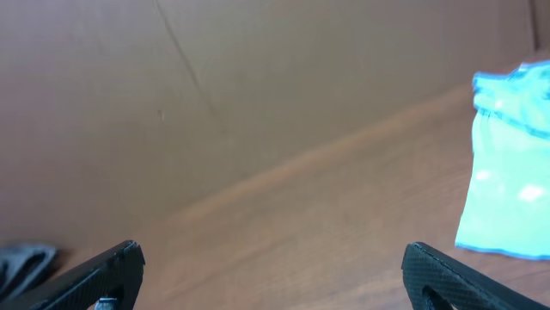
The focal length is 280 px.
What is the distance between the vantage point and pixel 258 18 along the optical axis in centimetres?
52.7

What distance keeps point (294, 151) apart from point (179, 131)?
0.258 meters

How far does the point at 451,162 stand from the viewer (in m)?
0.392

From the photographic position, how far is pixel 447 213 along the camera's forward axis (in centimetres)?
32.1

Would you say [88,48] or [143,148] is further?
[143,148]

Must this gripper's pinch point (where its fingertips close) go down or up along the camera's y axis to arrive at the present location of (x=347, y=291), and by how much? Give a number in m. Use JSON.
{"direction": "down", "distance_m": 0.109}

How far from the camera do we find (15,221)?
0.671m

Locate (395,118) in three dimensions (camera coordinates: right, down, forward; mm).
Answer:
(259, -75, 585)

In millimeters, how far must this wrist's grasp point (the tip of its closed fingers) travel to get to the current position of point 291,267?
282

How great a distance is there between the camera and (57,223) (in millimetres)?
681

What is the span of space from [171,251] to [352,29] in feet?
1.794

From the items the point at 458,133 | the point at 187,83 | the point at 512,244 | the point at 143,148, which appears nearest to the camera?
the point at 512,244

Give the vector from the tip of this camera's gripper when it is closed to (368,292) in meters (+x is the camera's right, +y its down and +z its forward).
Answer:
(0.097, 0.105, 0.184)

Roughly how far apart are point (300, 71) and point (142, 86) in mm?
322

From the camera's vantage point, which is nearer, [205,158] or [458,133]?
[458,133]

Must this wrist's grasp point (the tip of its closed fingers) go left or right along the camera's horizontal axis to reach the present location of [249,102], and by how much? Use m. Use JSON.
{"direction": "left", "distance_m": 0.048}

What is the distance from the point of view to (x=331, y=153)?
577 mm

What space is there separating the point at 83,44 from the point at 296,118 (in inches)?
17.20

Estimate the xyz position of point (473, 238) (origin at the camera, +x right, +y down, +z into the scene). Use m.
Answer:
(0.202, 0.086, 0.278)

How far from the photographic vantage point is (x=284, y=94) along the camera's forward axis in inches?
23.00

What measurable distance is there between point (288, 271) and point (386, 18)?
19.35 inches

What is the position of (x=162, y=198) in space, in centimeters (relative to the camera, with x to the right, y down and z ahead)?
(-26.3, 10.7, 66.6)

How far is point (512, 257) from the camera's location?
24.8 centimetres

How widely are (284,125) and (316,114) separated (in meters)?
0.072

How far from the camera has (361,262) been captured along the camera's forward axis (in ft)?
1.032

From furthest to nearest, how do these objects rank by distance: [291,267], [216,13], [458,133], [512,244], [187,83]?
[187,83] > [216,13] > [458,133] > [291,267] > [512,244]

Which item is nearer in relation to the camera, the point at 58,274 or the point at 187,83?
the point at 187,83
